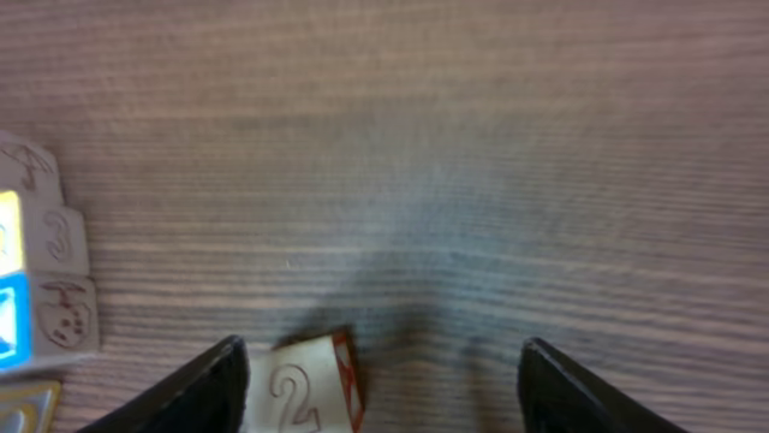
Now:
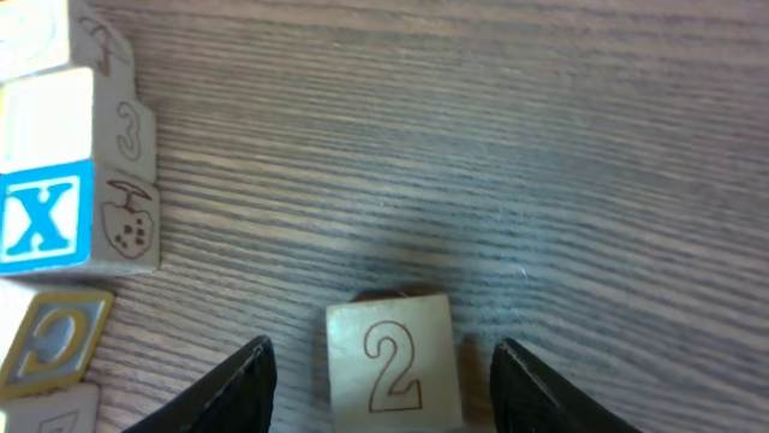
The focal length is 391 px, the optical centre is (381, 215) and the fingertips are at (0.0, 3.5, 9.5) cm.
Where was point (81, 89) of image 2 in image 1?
[10, 210]
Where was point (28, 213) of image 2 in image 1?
out of view
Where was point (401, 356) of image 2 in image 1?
[300, 391]
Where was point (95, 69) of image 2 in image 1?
[19, 188]
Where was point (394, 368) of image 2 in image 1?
[295, 402]
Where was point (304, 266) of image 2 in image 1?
[228, 326]
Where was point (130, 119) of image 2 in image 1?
[58, 225]
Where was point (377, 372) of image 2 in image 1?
[282, 407]
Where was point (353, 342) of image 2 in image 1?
[263, 386]
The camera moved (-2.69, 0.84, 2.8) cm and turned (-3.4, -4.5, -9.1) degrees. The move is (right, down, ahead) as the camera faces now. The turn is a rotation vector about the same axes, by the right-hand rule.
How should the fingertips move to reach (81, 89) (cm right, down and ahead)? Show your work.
Match in image 1: (10, 210)
Lens distortion: small
With the camera's turn undone = (10, 210) rotated by (3.4, 4.5, 9.1) degrees = (69, 135)
Parallax in y = 135 - 89 = 46 px
Pixels from centre = 135 - 215 = -80 px
Depth = (focal length * move down - pixels from centre * move ahead) / parallax = (391 * 0.84 - (-80) * 2.8) / 46 = (328.44 - (-224)) / 46 = 552.44 / 46 = 12.0 cm
Right of the camera = (x - centre x) * depth / focal length = (81 - 381) * 12.0 / 391 = -9.2 cm
Down from the camera = (y - centre y) * depth / focal length = (89 - 215) * 12.0 / 391 = -3.9 cm
From the fingertips = (right, down, depth) - fingertips = (-9.2, -3.9, 12.0) - (0.0, 3.5, 9.5) = (-9.2, -7.4, 2.5) cm
Between the fingers? no
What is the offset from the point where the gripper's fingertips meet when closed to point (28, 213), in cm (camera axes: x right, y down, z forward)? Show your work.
Match in image 1: out of view, so can't triangulate
Depth by eye: about 10.9 cm
Right of the camera: about -10.0 cm
Down from the camera: about 0.0 cm
From the fingertips = (right, down, depth) - fingertips = (-10.0, 0.0, 10.9) - (0.0, 3.5, 9.5) = (-10.0, -3.5, 1.4) cm
Between the fingers? no
